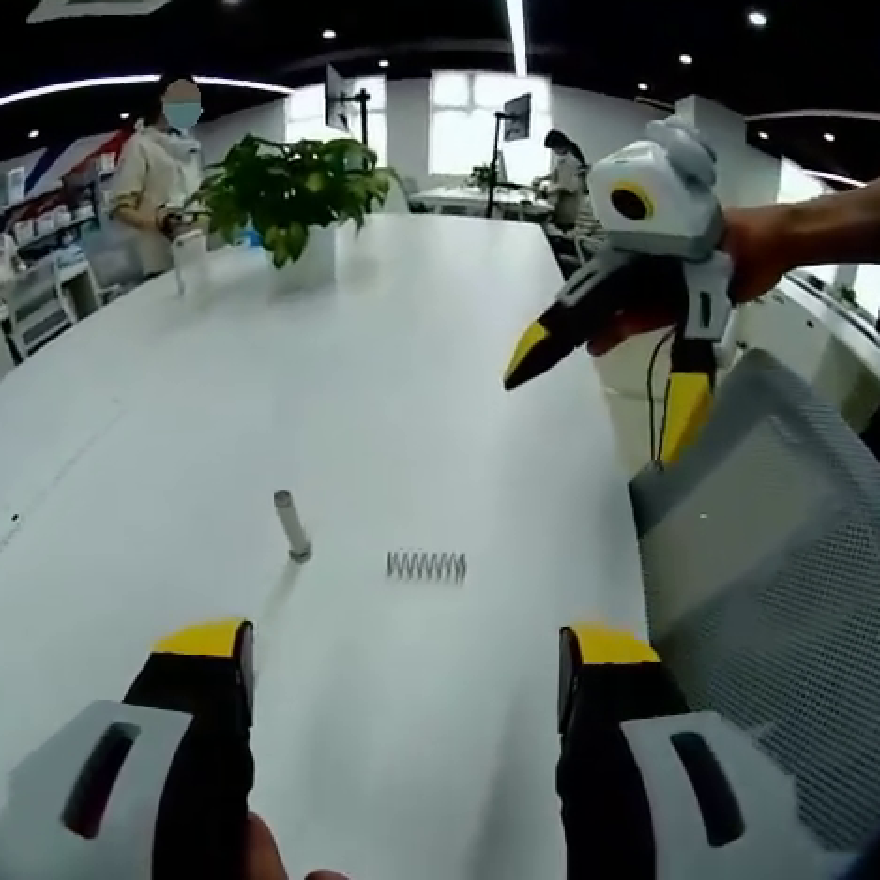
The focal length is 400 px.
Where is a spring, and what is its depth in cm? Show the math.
Pixel: (406, 565)
Edges: (387, 565), (465, 568)
Size in the image = √((465 - 387)² + (568 - 565)²) = 78 px
Physical size ≈ 5.3 cm
Depth = focal length · physical size / size in the image = 400 · 5.3 / 78 = 27.2 cm
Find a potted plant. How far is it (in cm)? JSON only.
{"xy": [280, 190], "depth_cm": 56.0}
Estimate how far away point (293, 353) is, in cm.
50.0
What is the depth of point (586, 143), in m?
3.66
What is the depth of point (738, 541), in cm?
21.5
